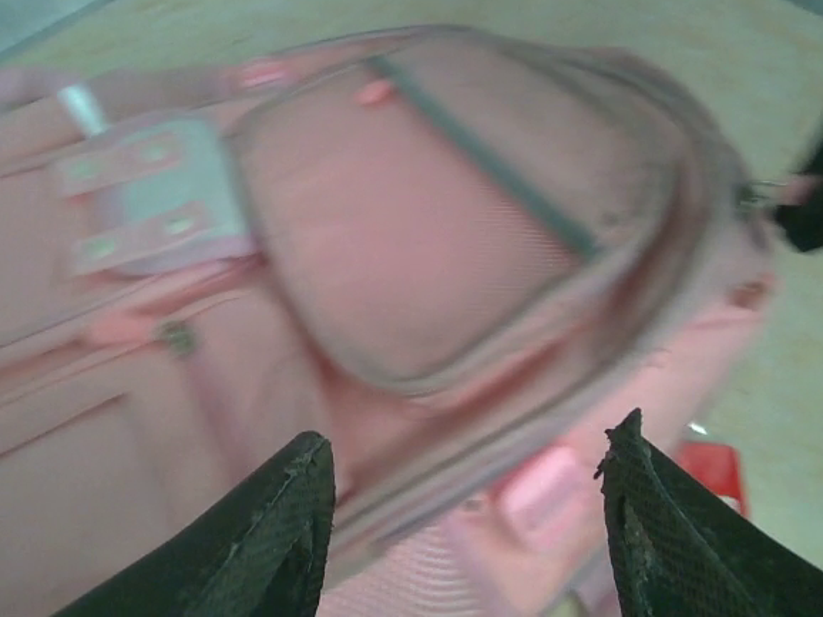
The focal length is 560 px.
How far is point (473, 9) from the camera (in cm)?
48.8
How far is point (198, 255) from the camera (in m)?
0.263
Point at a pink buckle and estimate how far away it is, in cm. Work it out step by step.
Pixel: (124, 245)
Edges: (73, 262), (210, 216)
Span in the image = sqrt((210 - 73)**2 + (262 - 216)**2) = 145 px
True span ~ 6.5 cm
Depth = focal length * true span / span in the image = 560 * 6.5 / 145 = 25.1 cm
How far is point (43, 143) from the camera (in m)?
0.337
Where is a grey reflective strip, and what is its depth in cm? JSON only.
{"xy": [77, 97], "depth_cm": 35.6}
